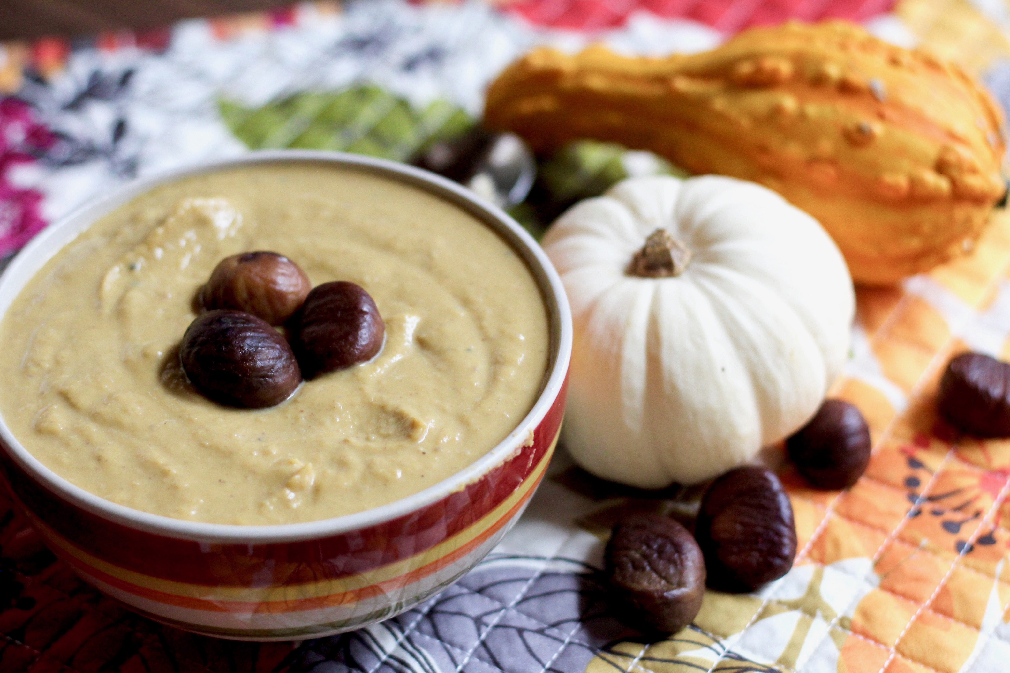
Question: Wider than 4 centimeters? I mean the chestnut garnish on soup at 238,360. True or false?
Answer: false

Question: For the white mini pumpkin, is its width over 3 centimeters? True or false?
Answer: true

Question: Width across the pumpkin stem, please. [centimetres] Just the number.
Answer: 1.5

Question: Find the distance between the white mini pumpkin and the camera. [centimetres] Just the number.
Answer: 31.6

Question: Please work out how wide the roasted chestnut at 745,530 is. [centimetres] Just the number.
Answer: 2.3

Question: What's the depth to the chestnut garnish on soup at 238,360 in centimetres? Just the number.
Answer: 26.6

